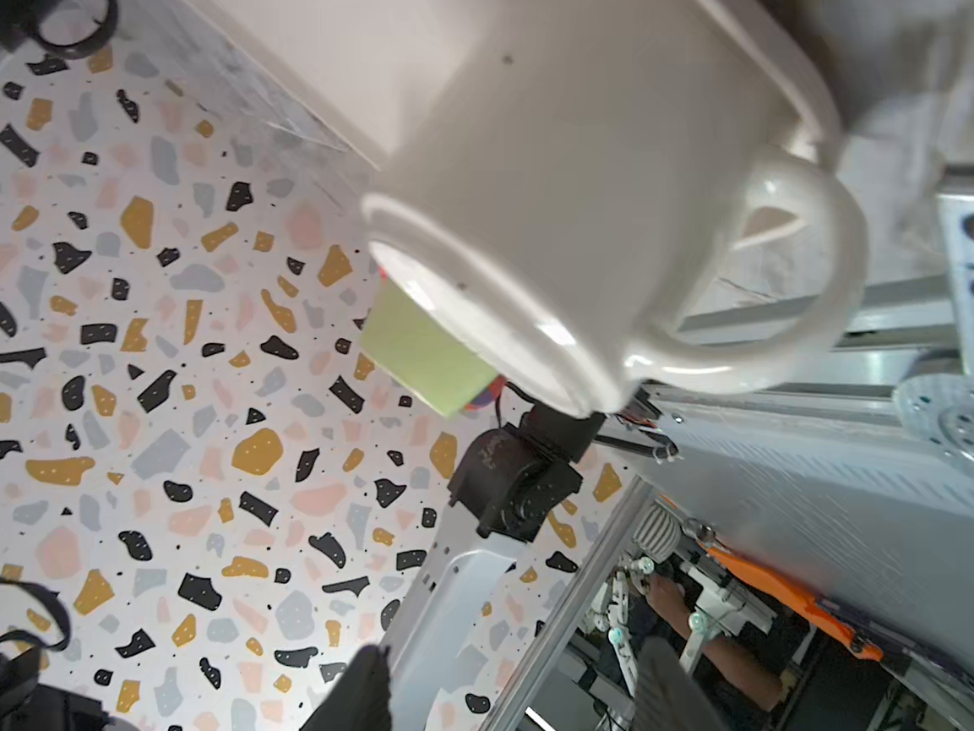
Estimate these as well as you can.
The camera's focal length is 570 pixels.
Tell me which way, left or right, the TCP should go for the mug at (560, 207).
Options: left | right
right
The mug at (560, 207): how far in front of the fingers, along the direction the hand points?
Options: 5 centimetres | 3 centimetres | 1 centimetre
5 centimetres
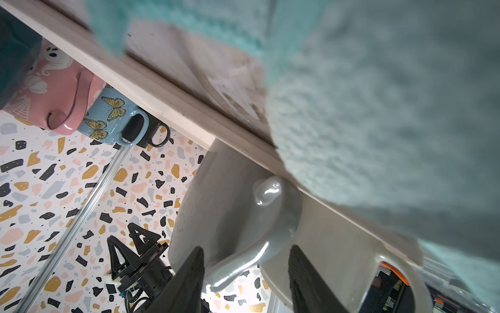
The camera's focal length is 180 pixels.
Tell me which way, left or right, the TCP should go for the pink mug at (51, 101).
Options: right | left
left
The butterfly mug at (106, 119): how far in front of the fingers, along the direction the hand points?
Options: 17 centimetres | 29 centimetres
29 centimetres
